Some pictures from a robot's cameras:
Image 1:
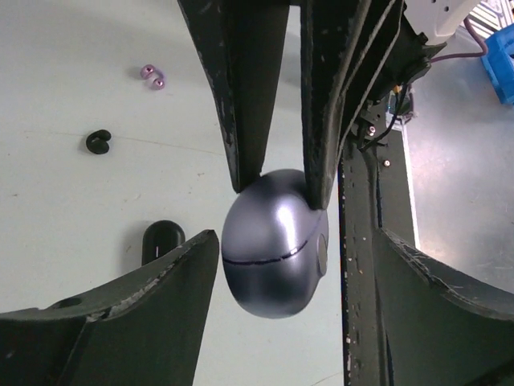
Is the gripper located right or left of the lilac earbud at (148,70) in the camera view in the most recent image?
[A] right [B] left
A
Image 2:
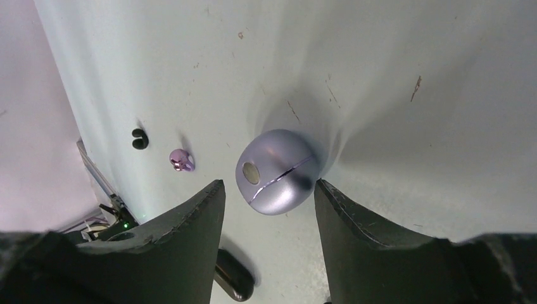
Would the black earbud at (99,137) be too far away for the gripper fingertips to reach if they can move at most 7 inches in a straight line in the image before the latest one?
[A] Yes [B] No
A
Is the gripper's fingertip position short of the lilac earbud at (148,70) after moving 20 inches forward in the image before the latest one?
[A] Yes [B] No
B
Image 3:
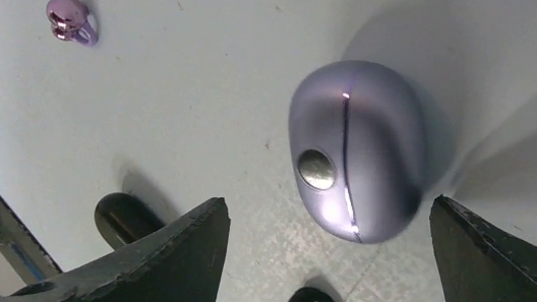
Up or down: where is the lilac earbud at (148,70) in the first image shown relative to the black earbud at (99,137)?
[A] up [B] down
A
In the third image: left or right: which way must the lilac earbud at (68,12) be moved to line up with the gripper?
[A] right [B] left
A
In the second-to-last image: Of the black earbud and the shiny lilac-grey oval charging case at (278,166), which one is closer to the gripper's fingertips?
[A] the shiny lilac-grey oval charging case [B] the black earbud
A
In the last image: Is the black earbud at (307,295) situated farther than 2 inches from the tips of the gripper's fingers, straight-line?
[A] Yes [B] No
A
